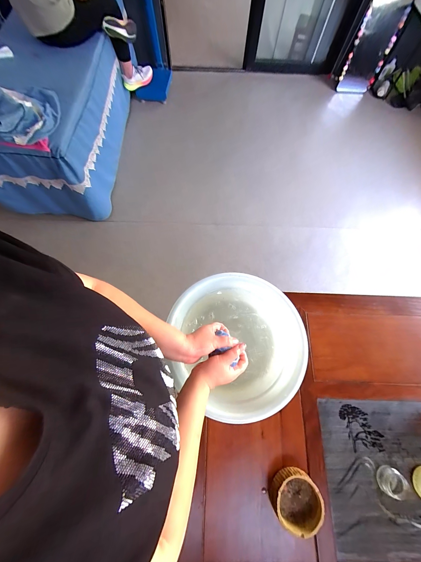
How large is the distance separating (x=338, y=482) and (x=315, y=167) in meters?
1.92

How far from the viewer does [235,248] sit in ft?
5.48

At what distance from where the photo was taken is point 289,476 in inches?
21.66

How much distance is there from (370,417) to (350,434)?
3.20 inches

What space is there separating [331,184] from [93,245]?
192.5cm

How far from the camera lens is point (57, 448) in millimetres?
186

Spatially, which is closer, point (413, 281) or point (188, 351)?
point (188, 351)

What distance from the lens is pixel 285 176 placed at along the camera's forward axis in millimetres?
1740

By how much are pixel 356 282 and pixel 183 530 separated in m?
1.65

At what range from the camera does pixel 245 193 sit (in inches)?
75.35

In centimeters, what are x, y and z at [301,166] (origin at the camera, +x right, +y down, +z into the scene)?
(73.4, -92.0, 171.5)

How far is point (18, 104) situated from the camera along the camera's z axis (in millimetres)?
1014

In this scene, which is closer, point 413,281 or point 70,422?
point 70,422

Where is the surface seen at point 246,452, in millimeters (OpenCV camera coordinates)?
(102, 481, 601)

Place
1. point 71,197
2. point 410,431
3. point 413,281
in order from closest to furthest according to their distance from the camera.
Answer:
point 410,431 → point 71,197 → point 413,281

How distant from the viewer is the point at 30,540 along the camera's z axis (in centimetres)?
14.6

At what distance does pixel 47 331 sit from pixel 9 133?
134.4 centimetres

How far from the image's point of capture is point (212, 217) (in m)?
2.04

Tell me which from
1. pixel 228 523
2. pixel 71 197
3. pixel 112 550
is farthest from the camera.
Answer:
pixel 71 197

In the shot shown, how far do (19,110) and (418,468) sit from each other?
2.04 meters

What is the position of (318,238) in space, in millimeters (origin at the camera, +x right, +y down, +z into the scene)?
(807, -319, 1600)

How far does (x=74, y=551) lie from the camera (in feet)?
0.52

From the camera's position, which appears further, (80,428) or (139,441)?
(139,441)
